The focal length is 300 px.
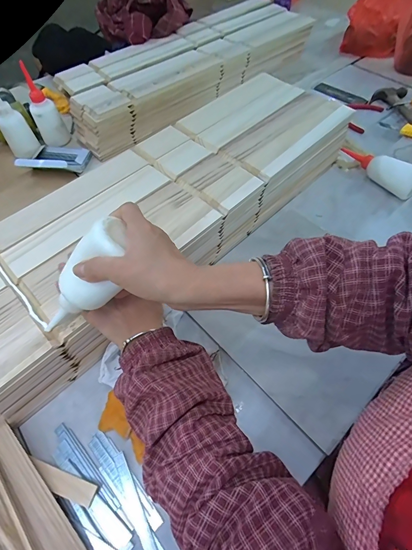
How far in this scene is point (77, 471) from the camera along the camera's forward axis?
36.7 centimetres

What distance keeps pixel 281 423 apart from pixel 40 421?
327 millimetres

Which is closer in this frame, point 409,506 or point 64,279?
point 409,506

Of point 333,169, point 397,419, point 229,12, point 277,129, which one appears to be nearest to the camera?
point 397,419

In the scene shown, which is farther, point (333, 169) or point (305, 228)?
point (333, 169)

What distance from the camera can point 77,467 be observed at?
37.1 cm

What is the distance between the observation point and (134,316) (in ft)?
1.130

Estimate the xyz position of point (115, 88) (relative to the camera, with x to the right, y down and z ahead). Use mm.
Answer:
(-215, -440, 701)

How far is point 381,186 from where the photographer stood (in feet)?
2.032

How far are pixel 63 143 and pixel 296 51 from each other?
76.7 centimetres

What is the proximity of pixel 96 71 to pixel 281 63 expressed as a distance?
1.766 feet

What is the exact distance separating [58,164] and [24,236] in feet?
0.906

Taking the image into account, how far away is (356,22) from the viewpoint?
89.2 centimetres

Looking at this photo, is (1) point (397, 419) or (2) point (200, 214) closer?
(1) point (397, 419)

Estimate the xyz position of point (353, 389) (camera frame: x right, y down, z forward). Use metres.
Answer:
(0.205, 0.159, 0.411)

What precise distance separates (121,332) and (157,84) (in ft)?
2.045

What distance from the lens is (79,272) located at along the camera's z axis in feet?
0.909

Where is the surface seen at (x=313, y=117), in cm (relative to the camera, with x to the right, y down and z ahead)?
(21.3, -31.4, 58.9)

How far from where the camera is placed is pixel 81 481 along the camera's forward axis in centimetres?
35.7

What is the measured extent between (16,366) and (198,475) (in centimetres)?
23.0

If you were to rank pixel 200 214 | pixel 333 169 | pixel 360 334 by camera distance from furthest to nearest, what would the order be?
pixel 333 169 → pixel 200 214 → pixel 360 334

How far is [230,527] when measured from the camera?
8.62 inches

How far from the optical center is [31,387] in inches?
14.47
